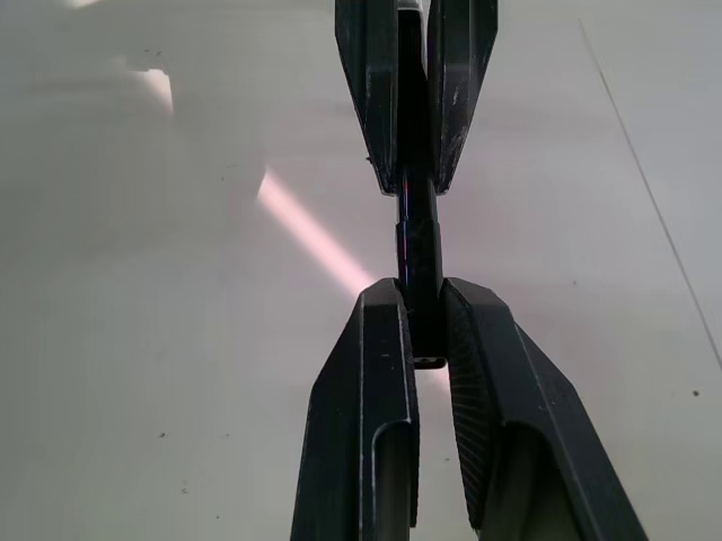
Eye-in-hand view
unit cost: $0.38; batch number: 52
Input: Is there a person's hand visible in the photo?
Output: No, there is no hand in view.
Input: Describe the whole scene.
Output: Dark gripper jaws reach in from the bottom, with a slim black object between their tips. Another pair of dark, tapered jaws reaches in from the top around the other end of the object. Behind them is a pale, smooth surface with small specks, a thin line on the right and a pinkish streak of light.
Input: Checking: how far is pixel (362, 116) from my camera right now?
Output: Around 98 mm
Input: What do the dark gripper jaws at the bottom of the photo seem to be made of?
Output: Black metal or hard plastic
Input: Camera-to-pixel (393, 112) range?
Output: Around 96 mm
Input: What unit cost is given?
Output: $0.38
